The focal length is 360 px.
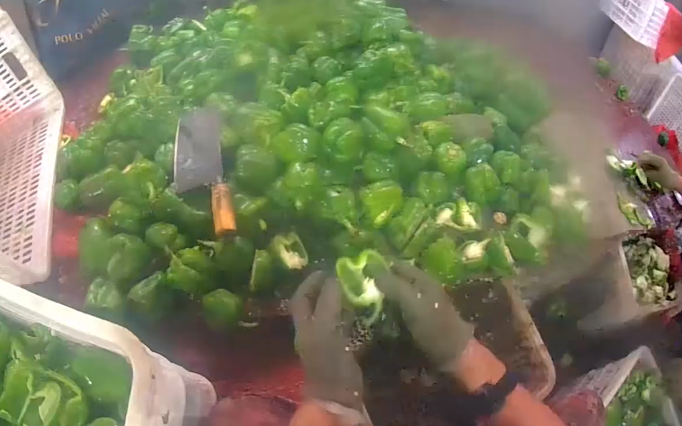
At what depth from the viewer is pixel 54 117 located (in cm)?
63.4

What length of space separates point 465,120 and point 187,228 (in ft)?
1.965

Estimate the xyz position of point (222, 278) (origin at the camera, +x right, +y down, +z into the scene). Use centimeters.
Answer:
(-17.6, 9.9, 50.7)

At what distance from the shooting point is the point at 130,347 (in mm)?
215

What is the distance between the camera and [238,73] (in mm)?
744

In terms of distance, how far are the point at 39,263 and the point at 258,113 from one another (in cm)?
48.8

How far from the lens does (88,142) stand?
55.0 cm

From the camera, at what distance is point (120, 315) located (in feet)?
1.453

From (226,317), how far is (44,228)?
1.323 ft

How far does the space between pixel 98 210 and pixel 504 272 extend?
2.499 ft

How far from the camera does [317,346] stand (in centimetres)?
31.7

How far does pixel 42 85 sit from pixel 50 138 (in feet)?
0.485

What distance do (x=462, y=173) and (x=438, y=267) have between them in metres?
0.207

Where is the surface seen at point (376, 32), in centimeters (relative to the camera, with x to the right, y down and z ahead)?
(9.9, -43.7, 79.0)

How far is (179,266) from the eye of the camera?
0.477 meters

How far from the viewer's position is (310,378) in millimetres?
307

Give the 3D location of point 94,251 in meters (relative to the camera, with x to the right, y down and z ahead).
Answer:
(-0.383, 0.064, 0.460)

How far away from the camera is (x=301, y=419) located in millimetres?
276
